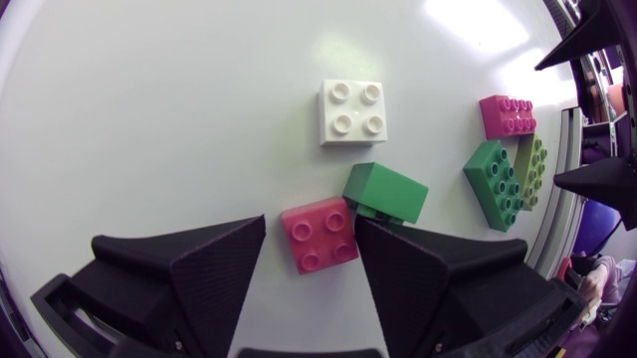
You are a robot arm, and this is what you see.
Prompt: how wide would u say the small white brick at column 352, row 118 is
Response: around 1.3 inches

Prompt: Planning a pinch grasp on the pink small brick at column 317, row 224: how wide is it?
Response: around 1.2 inches

